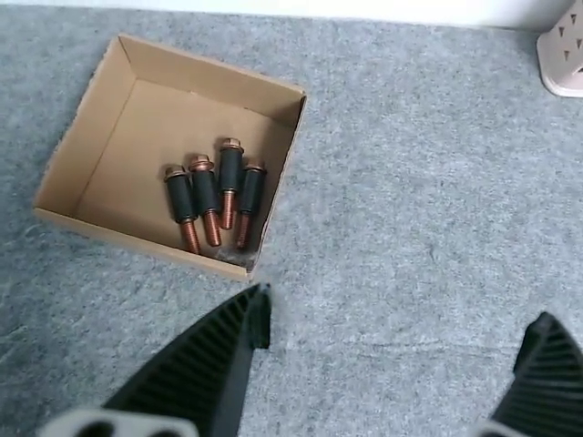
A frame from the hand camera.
Query: Give me the depth of the box at (x=81, y=154). Use inches. Just the number.
Result: 12.6
Query: Which is nearer to the camera, would you say: pixel (x=177, y=421) or pixel (x=248, y=50)?
Result: pixel (x=177, y=421)
Query: Please report the distance between the lens and pixel (x=3, y=239). Use inches. Just the number.
Result: 12.3
